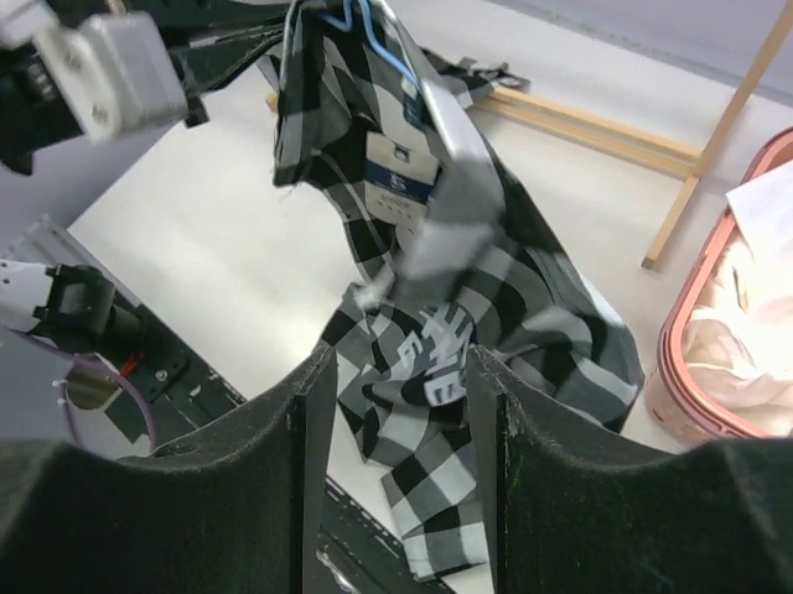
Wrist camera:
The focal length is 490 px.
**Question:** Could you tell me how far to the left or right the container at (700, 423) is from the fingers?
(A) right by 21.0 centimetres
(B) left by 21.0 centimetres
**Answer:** (A) right by 21.0 centimetres

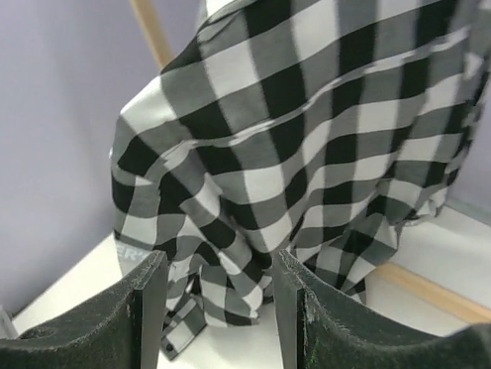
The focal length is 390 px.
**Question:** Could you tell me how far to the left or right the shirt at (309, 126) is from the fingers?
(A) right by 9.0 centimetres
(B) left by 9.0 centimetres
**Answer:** (A) right by 9.0 centimetres

